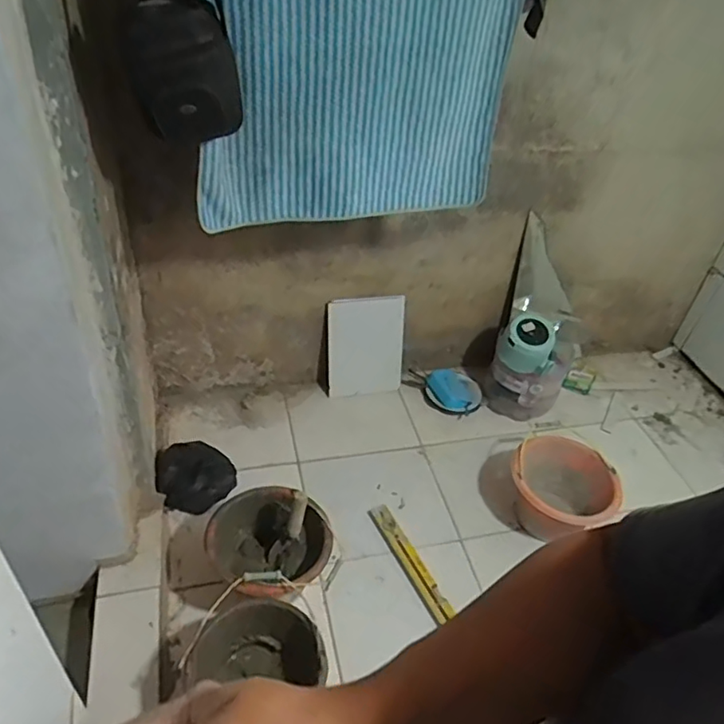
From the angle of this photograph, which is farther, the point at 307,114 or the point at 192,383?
the point at 192,383

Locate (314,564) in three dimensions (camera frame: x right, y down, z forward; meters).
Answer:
(-0.109, 0.466, 1.325)

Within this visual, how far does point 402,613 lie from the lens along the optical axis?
144.1 cm

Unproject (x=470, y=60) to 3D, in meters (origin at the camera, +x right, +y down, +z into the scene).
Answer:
(0.214, -0.592, 1.133)

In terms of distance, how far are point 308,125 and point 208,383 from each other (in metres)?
1.085

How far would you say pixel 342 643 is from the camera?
4.362ft

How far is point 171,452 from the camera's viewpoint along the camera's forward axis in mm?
1699

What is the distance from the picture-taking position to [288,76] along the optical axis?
1.076 meters

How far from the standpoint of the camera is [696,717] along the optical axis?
22.8 centimetres

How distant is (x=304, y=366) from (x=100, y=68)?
1.110 metres

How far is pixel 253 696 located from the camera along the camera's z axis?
24.8 cm

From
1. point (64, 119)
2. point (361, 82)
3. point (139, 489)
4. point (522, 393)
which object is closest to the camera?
point (64, 119)

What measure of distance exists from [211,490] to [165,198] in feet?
2.652

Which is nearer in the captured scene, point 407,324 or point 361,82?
point 361,82

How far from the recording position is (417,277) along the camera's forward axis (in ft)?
6.622

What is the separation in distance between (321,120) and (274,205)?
199 mm

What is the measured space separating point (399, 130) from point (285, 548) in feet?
3.316

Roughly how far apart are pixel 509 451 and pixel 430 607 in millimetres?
626

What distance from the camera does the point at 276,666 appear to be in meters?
1.300

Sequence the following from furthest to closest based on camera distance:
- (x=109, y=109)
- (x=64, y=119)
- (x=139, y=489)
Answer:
1. (x=139, y=489)
2. (x=109, y=109)
3. (x=64, y=119)

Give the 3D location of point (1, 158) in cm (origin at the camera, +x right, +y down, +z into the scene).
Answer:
(-53.3, -30.1, 85.3)

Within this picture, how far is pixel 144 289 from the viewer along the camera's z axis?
169.1 cm
